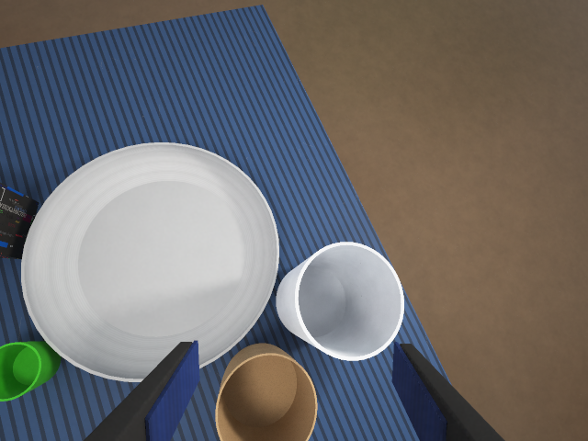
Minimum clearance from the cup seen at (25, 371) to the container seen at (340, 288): 8.9 inches
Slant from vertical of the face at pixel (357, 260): 1 degree
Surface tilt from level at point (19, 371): 0 degrees
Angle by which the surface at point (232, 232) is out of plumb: 90 degrees
